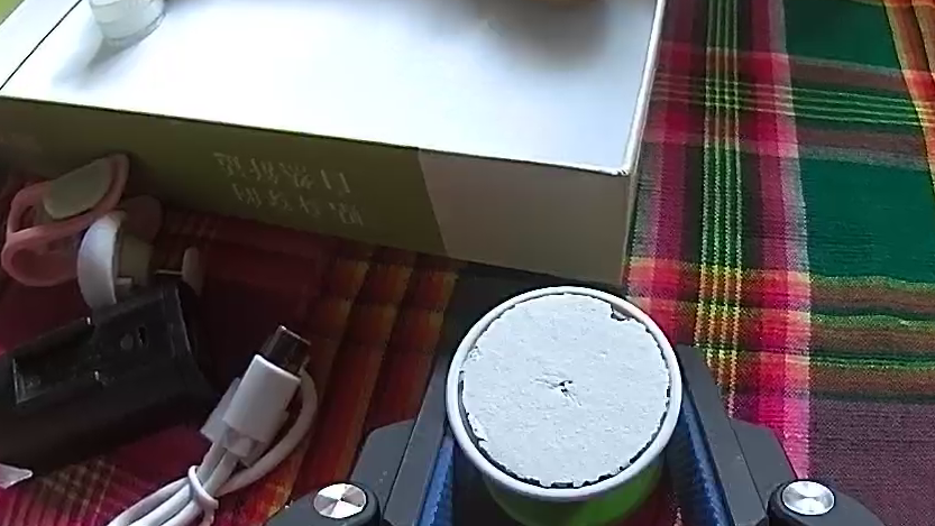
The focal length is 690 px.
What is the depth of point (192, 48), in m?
0.201
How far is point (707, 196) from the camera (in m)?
0.158
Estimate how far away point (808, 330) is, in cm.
13.5
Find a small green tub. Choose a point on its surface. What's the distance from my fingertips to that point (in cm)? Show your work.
Where the fingertips would meet: pixel (570, 384), depth ~ 12.9 cm
Small green tub: pixel (565, 431), depth ~ 9.1 cm
Forward = object depth - fingertip depth = 9.1 - 12.9 = -3.8 cm
Right of the fingertips ~ -0.1 cm
Down from the fingertips ~ -0.4 cm
Distance = sqrt(forward**2 + right**2 + down**2) = sqrt((-3.8)**2 + (-0.1)**2 + (-0.4)**2) = 3.8 cm
